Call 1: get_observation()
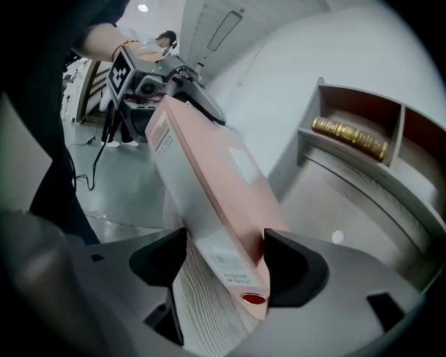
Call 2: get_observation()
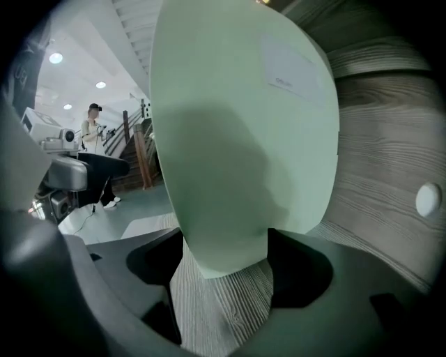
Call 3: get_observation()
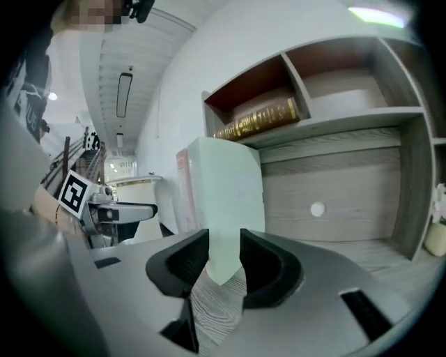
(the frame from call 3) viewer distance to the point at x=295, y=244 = 0.064 m
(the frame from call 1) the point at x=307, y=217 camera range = 0.332 m
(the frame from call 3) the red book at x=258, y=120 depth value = 0.202 m
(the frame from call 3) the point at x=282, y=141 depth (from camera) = 0.276 m
